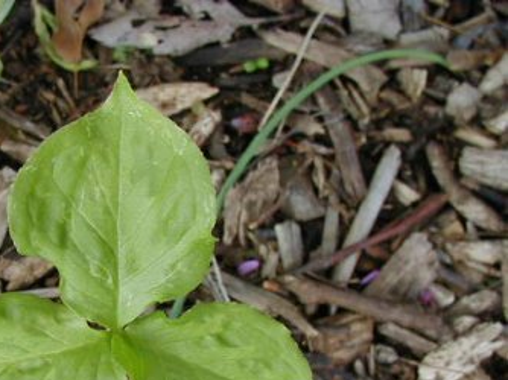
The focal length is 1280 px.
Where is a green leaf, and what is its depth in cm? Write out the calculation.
Position in the image: (116, 210)
Opposite edges: (119, 79), (122, 326)
Size in the image = √((122 - 119)² + (326 - 79)²) = 247 px
Physical size ≈ 7.3 cm
Distance = focal length × physical size / size in the image = 1280 × 7.3 / 247 = 37.8 cm
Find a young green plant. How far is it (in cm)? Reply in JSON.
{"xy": [108, 286], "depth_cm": 38.6}
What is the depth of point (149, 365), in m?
0.38
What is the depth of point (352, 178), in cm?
51.6
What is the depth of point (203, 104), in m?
0.51
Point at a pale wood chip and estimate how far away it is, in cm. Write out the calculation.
Position in the image: (368, 210)
Opposite edges: (338, 281), (396, 146)
Size in the image = √((396 - 338)² + (281 - 146)²) = 147 px
Physical size ≈ 5.9 cm
Distance = focal length × physical size / size in the image = 1280 × 5.9 / 147 = 51.4 cm
